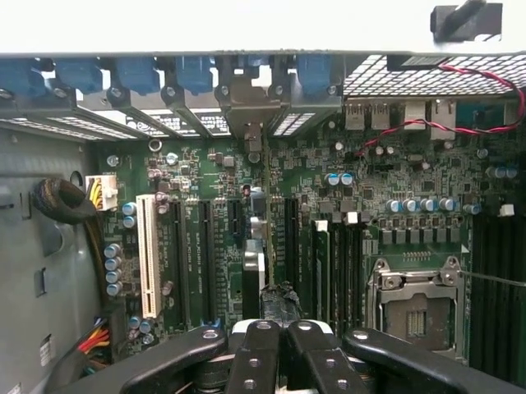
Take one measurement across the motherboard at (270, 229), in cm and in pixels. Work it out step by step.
Real size ≈ 27.3 cm
Opposite edges: (105, 225), (471, 236)
Size in the image = √((471 - 105)² + (236 - 225)²) = 366 px
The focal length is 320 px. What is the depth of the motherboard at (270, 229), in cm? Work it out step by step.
Depth = focal length × real size / size in the image = 320 × 27.3 / 366 = 23.9 cm
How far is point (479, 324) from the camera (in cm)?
24.9
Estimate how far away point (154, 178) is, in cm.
22.9
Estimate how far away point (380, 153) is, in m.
0.225
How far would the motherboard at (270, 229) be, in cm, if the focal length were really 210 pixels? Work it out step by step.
Depth = focal length × real size / size in the image = 210 × 27.3 / 366 = 15.7 cm
